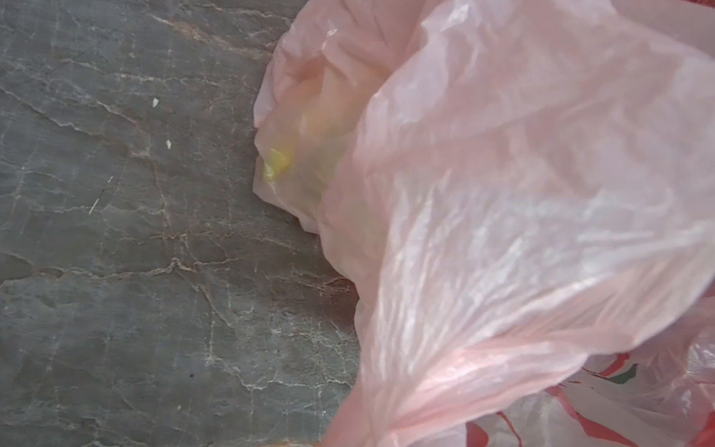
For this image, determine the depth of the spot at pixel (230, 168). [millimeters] about 255 millimeters
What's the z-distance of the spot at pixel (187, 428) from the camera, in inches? about 7.2 inches
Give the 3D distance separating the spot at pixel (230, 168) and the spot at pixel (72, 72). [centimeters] about 10.7 centimeters
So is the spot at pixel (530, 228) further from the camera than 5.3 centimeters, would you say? yes
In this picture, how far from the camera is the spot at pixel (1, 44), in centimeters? about 22.1 centimeters
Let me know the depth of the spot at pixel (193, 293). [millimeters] about 211 millimeters
